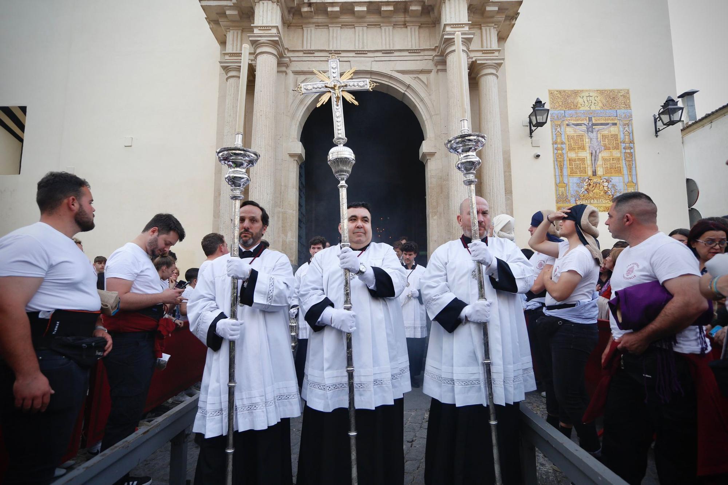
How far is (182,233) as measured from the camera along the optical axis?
3.70m

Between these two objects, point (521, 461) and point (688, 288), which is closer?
point (688, 288)

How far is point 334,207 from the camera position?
14.3m

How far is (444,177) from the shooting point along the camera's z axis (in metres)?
8.45

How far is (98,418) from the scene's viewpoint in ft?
12.4

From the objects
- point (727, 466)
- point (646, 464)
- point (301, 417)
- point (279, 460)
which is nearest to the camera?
point (727, 466)

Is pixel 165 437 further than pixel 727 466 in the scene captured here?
Yes

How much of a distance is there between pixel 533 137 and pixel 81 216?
9268 millimetres

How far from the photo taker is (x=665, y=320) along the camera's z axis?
213 cm

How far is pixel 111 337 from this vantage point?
303 cm

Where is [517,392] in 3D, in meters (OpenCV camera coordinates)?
(1.08, 1.06, 2.82)

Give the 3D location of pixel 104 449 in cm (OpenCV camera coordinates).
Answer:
(-214, 170, 330)

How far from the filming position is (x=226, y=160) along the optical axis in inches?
109

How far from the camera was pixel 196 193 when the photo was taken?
943 centimetres

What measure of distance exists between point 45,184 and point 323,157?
11541mm

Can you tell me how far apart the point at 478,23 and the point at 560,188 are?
4.16 m

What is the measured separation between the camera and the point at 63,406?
2.16 metres

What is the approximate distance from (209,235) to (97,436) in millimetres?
2221

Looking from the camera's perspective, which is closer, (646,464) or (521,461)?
(646,464)

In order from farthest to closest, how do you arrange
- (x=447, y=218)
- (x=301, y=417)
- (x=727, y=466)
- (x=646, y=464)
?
(x=447, y=218), (x=301, y=417), (x=646, y=464), (x=727, y=466)

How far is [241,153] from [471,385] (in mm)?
2265

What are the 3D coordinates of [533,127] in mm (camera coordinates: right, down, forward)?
(3893, -2655, 9211)

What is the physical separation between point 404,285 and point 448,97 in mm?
6129
